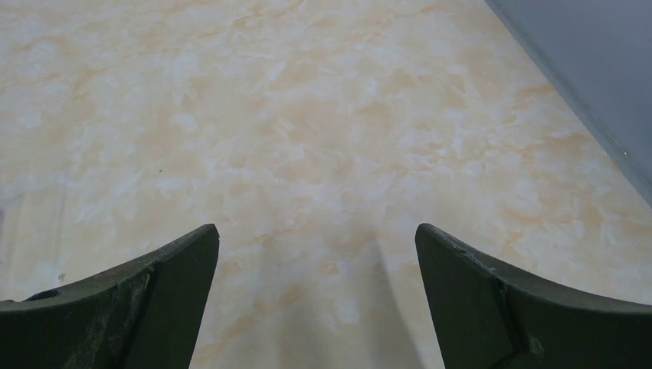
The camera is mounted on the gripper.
What's the as-the-crow-flies distance from the surface at (x=505, y=162) to the surface at (x=319, y=70) in millimeters? Answer: 166
What's the as-the-crow-flies distance from the surface at (x=604, y=318) to the surface at (x=490, y=164) in millimeters? Answer: 203
What's the as-the-crow-flies distance from the surface at (x=98, y=178) to the surface at (x=480, y=350) in millimeters? Answer: 261
Who's closer to the camera, the surface at (x=319, y=70) or the surface at (x=604, y=318)? Answer: surface at (x=604, y=318)
Let me know whether the surface at (x=505, y=162) is farther from the camera than 150 mm. Answer: yes
Which is nearest the camera out of the surface at (x=480, y=350) and the surface at (x=490, y=164)? Answer: surface at (x=480, y=350)
